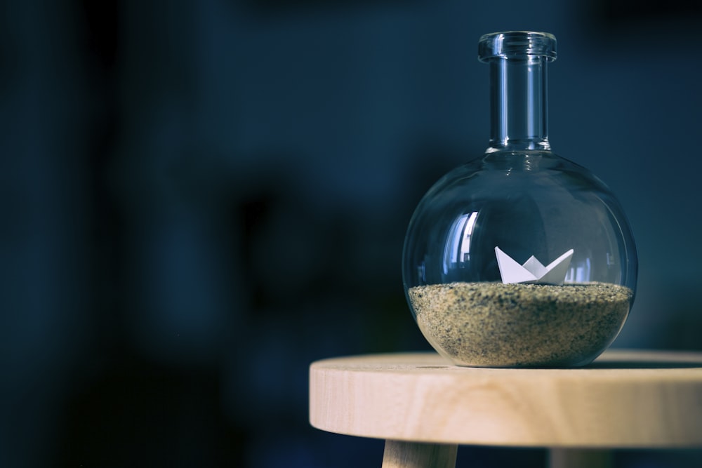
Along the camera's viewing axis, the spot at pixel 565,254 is 64cm out.
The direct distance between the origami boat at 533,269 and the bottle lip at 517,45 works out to 12cm.
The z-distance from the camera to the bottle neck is 69cm.
